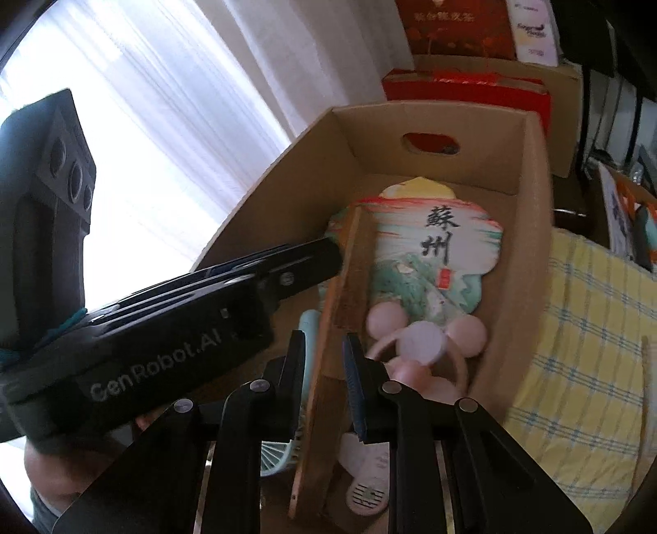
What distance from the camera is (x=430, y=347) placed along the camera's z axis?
0.486ft

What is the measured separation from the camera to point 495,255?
0.194 meters

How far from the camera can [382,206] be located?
0.940ft

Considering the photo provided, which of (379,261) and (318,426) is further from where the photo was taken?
(379,261)

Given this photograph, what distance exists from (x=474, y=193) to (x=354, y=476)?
0.997 feet

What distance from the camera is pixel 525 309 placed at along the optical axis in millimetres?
81

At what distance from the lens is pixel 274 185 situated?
0.790 ft

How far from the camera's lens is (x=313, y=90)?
0.243 metres

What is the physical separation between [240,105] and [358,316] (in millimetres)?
294

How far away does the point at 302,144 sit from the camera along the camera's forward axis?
25.0 centimetres

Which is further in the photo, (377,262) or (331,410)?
(377,262)

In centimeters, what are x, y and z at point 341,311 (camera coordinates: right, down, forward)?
(1.6, 3.4, 21.2)

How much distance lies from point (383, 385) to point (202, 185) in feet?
1.052

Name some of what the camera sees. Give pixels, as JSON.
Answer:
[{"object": "yellow checked cloth", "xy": [583, 349]}, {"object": "box", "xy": [529, 213]}]

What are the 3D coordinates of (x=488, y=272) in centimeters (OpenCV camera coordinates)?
(14.9, 0.1, 19.2)

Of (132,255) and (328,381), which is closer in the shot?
(328,381)

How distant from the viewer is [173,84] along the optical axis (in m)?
0.195

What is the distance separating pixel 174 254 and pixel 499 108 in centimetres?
42.4
